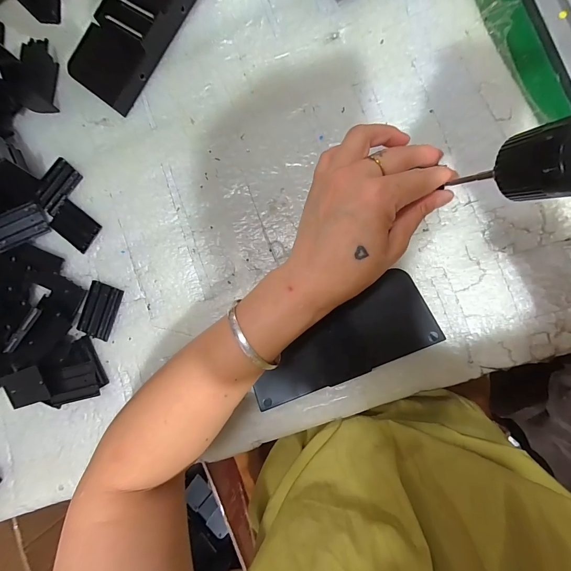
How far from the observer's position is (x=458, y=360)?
0.269 meters

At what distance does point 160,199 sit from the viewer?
1.034ft

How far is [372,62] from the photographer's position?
0.956 feet

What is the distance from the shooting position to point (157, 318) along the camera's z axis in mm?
310

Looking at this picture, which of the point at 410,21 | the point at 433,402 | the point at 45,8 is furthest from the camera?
the point at 433,402

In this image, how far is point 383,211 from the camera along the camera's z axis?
0.175 m

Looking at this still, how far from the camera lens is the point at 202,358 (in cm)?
20.9

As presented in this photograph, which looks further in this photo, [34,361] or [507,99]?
[34,361]

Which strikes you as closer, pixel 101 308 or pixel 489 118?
pixel 489 118

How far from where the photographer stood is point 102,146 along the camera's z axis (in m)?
0.330

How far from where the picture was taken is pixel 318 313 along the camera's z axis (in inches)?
7.90

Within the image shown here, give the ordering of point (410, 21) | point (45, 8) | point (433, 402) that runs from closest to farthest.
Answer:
point (45, 8) → point (410, 21) → point (433, 402)

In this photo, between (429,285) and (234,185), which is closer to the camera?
(429,285)

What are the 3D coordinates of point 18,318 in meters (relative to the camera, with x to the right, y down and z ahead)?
(-0.273, 0.033, 0.315)

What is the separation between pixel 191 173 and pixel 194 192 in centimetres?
2.0

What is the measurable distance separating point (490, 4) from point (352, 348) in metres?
0.339

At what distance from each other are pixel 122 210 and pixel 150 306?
0.106m

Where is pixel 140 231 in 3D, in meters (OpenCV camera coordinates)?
(-0.150, -0.056, 0.319)

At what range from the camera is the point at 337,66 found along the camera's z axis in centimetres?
29.7

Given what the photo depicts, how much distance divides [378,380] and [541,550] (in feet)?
0.472

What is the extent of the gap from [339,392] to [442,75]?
303 mm

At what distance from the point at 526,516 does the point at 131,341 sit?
1.072 feet

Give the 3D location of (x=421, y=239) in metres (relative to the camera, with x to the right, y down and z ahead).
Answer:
(0.123, -0.042, 0.279)
